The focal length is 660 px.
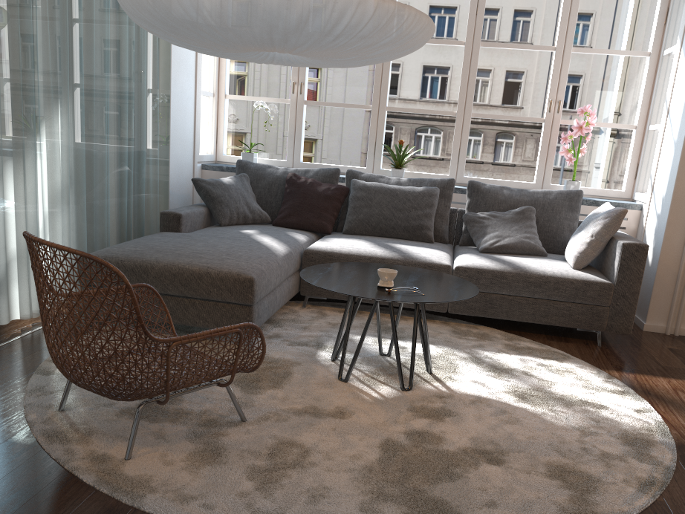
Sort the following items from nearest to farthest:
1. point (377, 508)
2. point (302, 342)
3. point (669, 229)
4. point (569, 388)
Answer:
point (377, 508) < point (569, 388) < point (302, 342) < point (669, 229)

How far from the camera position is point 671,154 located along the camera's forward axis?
4485mm

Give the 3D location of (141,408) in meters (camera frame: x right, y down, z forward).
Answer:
(-0.67, 0.51, 2.15)

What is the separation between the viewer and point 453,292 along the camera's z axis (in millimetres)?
2968

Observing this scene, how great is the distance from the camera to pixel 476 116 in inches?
212

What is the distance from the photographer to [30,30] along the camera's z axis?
3.22 metres

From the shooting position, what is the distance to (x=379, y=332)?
339 centimetres

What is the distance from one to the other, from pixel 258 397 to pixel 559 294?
211 centimetres

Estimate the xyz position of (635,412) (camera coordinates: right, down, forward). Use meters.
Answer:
(1.33, 0.70, 2.93)

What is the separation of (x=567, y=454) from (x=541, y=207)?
2602 millimetres

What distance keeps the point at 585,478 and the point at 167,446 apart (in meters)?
1.48

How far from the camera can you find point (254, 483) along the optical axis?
6.74 feet

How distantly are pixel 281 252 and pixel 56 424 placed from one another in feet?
6.01

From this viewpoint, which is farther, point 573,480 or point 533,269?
point 533,269

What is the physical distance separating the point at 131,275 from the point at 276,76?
6195cm

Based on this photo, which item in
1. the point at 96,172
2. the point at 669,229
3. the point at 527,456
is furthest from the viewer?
the point at 669,229

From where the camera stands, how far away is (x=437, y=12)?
191 feet

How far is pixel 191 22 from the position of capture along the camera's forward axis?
274 centimetres

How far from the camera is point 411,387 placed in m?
2.98

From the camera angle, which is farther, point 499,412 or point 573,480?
point 499,412

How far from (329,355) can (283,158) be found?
61.1m

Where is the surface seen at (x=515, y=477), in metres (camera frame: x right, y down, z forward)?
(0.61, 0.77, 2.24)

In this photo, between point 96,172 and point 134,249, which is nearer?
point 134,249
